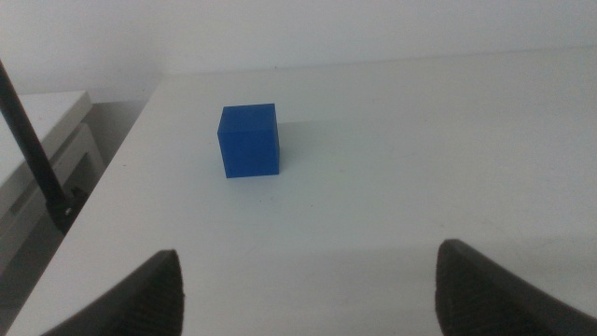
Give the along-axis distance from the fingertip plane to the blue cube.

25.6cm

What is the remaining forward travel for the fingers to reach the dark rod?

26.8cm

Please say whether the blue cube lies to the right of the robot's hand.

nope

